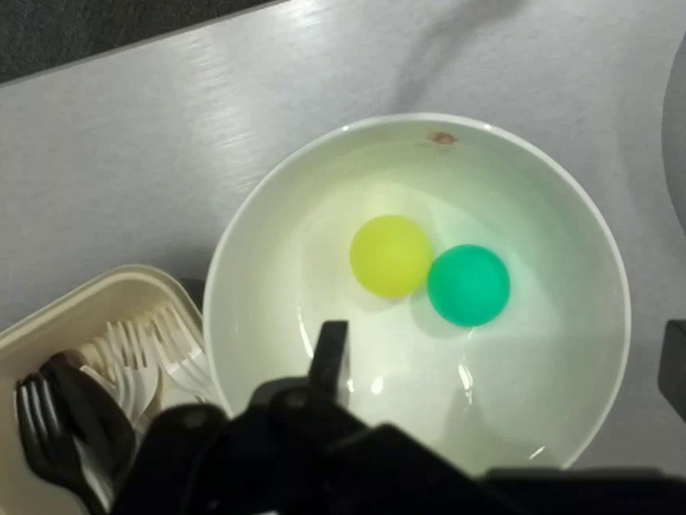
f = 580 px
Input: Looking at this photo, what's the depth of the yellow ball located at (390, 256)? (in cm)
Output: 27cm
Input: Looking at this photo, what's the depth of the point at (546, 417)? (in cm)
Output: 26cm
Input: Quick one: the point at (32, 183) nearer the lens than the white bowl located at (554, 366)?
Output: no
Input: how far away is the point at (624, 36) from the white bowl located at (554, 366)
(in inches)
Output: 7in
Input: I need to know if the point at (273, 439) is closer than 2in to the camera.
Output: no
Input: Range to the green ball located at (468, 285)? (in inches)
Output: 10in
